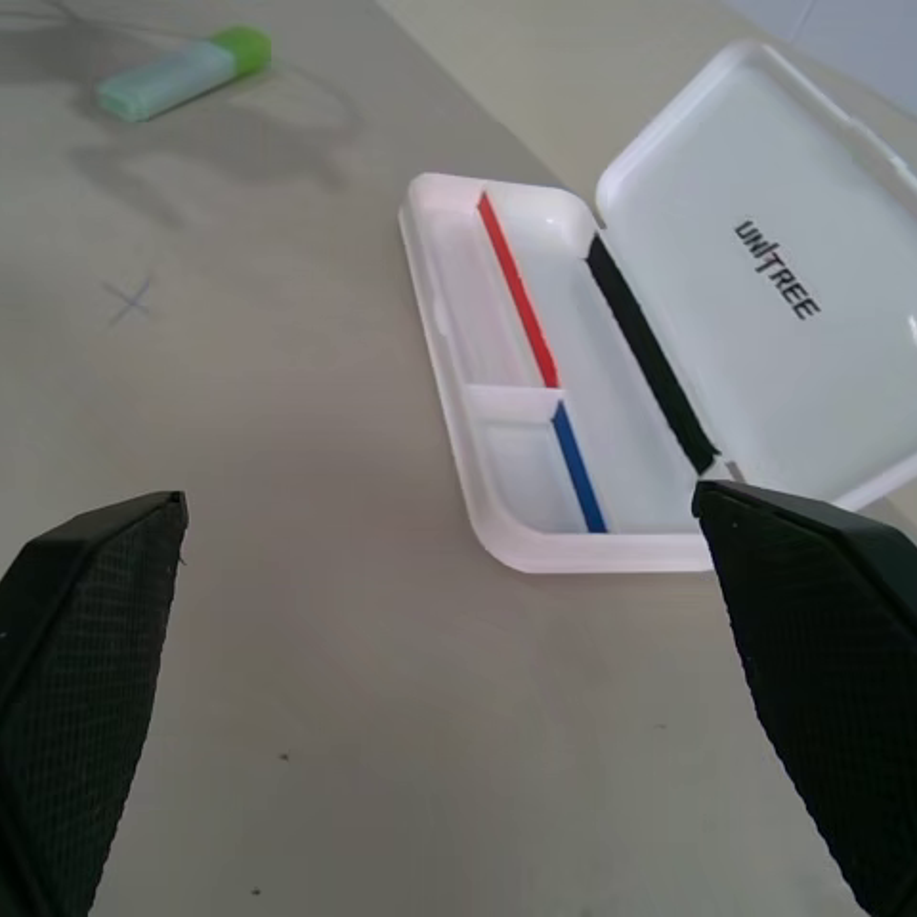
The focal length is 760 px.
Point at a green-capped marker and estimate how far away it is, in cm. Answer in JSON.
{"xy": [195, 67], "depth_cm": 38.4}
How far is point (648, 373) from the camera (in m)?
0.295
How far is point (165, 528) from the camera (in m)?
0.091
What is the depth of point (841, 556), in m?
0.071
